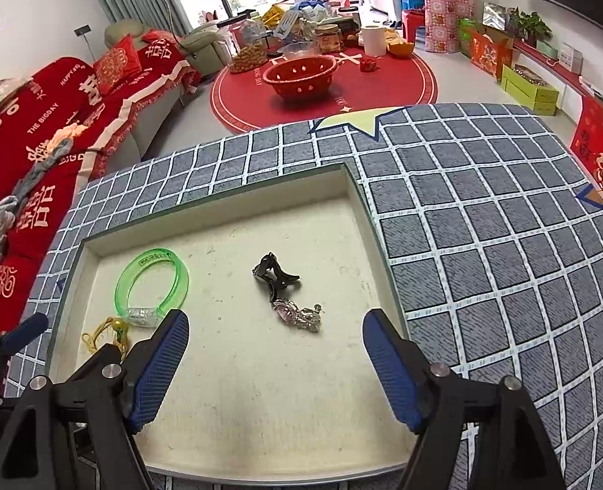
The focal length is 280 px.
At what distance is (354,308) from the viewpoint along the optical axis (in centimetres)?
18.1

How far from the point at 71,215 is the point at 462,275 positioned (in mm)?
526

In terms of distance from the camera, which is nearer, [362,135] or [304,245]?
[304,245]

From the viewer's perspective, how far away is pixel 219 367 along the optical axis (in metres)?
0.172

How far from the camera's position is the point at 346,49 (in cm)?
79.9

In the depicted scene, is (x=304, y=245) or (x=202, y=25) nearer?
(x=304, y=245)

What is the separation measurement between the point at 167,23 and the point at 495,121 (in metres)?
3.270

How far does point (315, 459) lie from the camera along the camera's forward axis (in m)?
0.129

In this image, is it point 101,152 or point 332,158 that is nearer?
point 332,158

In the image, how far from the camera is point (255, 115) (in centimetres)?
61.2

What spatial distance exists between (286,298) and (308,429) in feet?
0.298

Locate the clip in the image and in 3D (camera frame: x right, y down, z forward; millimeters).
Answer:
(275, 276), at (-18, 22, 197)

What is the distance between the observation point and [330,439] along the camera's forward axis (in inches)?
5.32

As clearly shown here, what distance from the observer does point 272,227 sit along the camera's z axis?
23.4 cm

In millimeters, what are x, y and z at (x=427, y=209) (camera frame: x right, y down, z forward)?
(105, -28, 216)

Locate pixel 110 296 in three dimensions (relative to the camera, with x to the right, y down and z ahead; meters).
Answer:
(-0.188, 0.052, 0.229)

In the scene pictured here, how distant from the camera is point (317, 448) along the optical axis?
0.436ft

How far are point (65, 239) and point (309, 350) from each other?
39.9 centimetres
